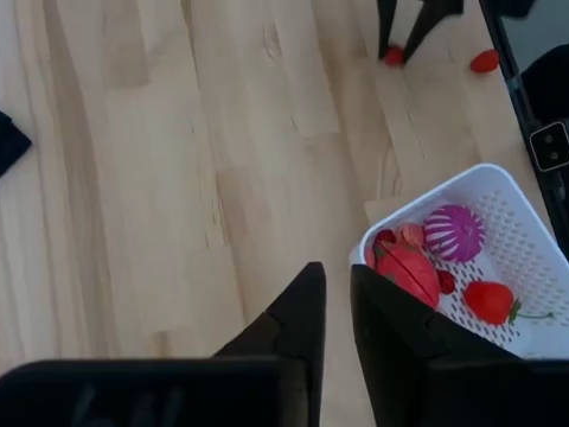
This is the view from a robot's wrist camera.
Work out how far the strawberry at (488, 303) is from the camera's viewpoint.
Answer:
Around 35 centimeters
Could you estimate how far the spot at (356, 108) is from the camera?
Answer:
Around 41 centimeters
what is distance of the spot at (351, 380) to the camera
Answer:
Around 36 centimeters
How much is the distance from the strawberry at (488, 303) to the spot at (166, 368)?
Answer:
Around 38 centimeters
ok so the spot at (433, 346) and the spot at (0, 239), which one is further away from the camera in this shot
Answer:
The spot at (0, 239)
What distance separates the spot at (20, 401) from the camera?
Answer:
Around 4 centimeters
